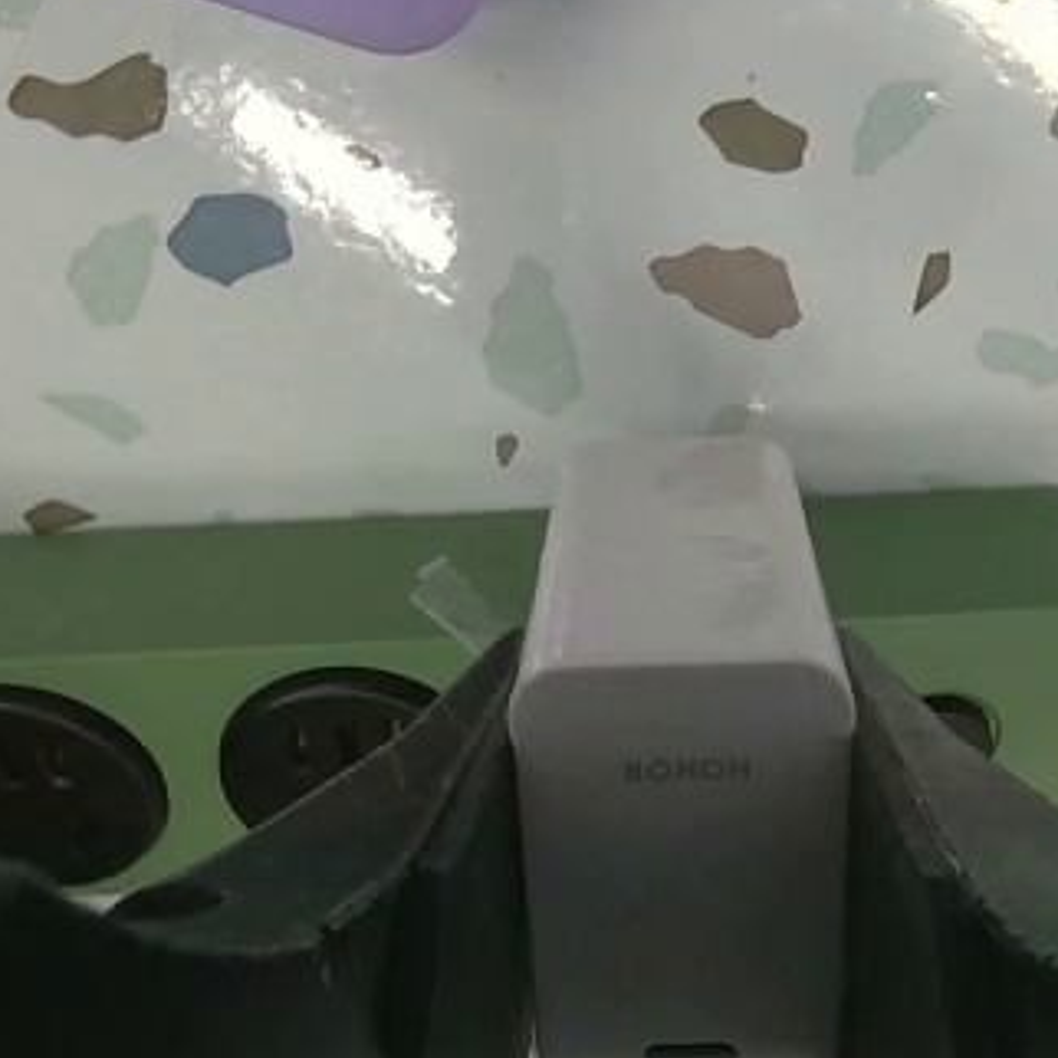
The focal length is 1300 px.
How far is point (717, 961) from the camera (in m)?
0.115
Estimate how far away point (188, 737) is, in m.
0.172
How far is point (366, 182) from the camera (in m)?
0.163
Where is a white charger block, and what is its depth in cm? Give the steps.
Position in the image: (685, 711)
Opposite edges: (520, 798), (846, 798)
Span in the image = 846 - 520 = 326 px
Physical span ~ 2.8 cm
Distance from the camera = focal length * physical span / span in the image = 1300 * 2.8 / 326 = 11.2 cm
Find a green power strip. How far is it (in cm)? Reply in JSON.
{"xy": [990, 596], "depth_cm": 17.1}
